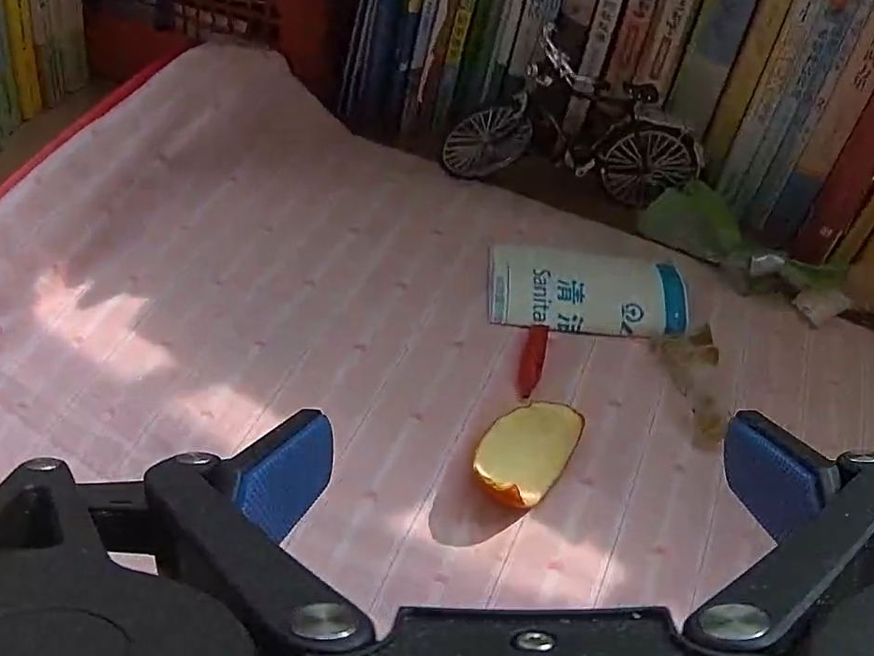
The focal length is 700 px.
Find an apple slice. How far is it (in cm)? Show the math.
Position in the image: (529, 454)
Edge pixels: (495, 421), (562, 473)
Size in the image = √((562 - 495)² + (473 - 421)²) = 85 px
True size ≈ 4.1 cm
Depth = focal length × true size / size in the image = 700 × 4.1 / 85 = 33.8 cm
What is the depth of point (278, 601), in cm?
6.2
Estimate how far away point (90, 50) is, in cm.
45.6
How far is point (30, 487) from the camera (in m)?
0.076
